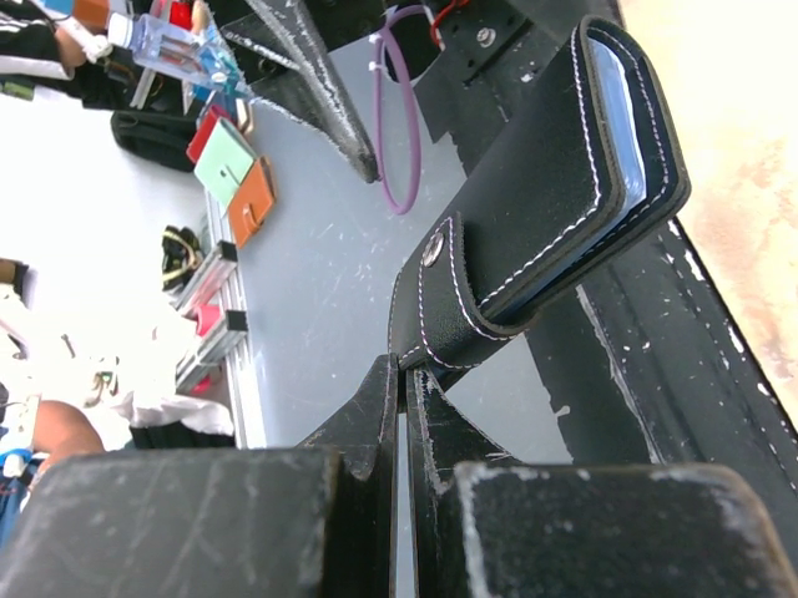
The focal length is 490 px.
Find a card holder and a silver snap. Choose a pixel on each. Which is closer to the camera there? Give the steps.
Card holder: at (582, 171), depth: about 8.5 cm
Silver snap: at (433, 248), depth: about 12.7 cm
Depths: 8.5 < 12.7
Closer: card holder
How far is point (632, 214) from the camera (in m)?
0.085
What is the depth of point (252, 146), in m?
0.675
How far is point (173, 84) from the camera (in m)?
1.376
